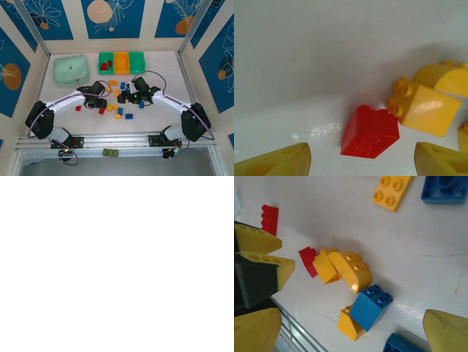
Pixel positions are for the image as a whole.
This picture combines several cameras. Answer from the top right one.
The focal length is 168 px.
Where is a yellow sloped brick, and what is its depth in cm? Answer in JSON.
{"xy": [423, 108], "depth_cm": 11.8}
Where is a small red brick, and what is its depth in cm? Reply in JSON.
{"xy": [370, 134], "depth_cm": 11.4}
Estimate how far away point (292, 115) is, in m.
0.13
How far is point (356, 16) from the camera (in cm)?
12.4
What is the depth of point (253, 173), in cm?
6.8
